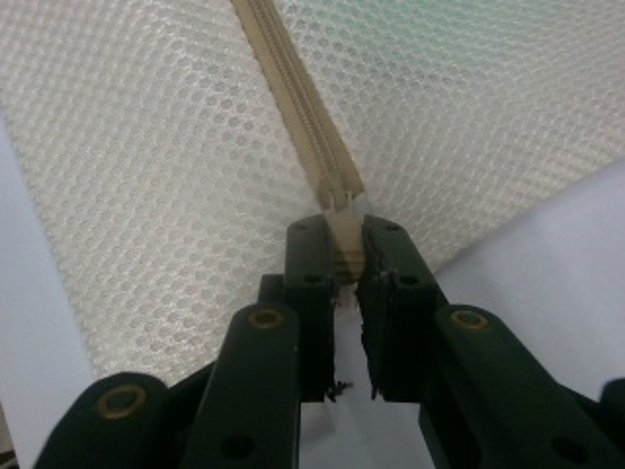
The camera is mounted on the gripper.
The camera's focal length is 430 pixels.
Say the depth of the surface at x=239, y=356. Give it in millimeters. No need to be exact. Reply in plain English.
62 mm, roughly.
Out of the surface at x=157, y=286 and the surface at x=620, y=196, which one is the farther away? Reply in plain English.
It's the surface at x=620, y=196.
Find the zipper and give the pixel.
x=297, y=100
